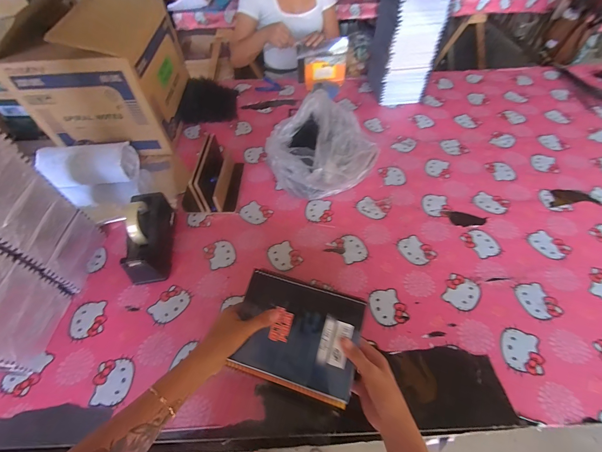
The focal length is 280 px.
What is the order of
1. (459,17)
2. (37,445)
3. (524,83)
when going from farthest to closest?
(459,17) → (524,83) → (37,445)

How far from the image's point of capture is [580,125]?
980 millimetres

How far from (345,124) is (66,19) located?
2.464 feet

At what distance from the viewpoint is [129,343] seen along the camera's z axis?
1.883ft

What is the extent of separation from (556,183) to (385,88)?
0.611m

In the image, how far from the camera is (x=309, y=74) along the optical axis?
1142mm

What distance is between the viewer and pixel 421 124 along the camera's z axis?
100.0cm

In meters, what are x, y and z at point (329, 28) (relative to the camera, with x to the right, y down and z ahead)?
(0.134, -0.913, 1.290)

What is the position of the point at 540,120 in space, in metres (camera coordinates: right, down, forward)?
(0.859, -0.379, 1.003)

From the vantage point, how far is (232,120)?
1.042 metres

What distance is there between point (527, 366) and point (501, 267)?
214mm

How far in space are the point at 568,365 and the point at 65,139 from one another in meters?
1.375

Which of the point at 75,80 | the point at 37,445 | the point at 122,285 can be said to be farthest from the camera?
the point at 75,80

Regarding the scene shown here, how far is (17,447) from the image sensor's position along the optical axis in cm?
48.0

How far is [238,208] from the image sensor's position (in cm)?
77.4

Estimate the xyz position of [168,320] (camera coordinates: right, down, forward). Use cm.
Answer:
(-28.6, 20.4, 60.1)

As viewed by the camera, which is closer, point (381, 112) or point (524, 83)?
point (381, 112)

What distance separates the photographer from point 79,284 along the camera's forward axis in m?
0.642

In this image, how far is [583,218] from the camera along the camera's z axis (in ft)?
2.397

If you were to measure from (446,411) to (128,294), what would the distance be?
0.685 metres

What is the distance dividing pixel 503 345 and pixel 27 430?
0.897 metres

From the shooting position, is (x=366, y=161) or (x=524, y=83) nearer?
(x=366, y=161)

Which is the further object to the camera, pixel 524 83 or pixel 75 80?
pixel 524 83
